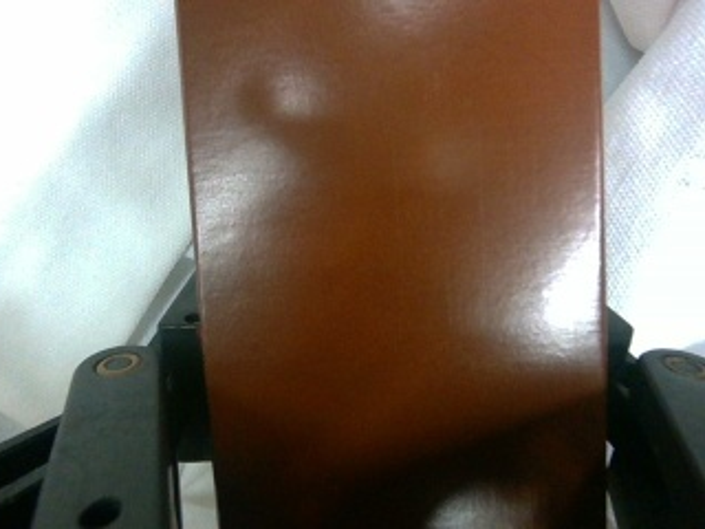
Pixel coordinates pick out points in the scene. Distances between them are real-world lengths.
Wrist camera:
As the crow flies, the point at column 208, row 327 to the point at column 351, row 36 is 0.045 m.
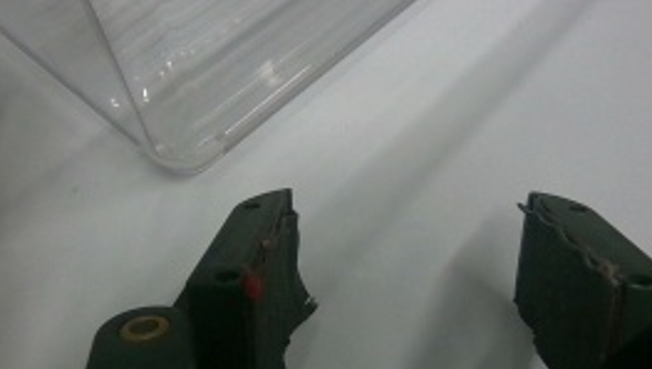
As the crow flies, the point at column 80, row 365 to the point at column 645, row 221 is 0.119 m.
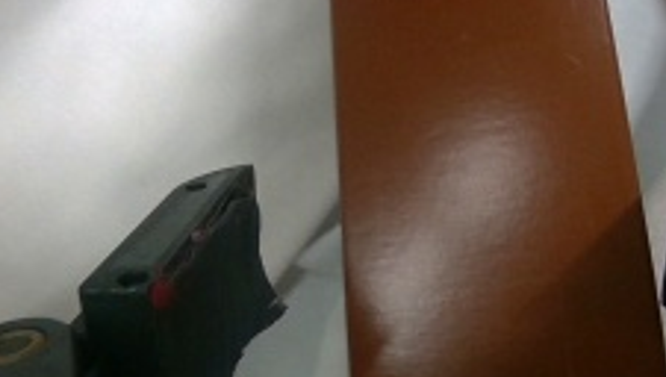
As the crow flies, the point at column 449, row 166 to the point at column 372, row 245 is 0.018 m.
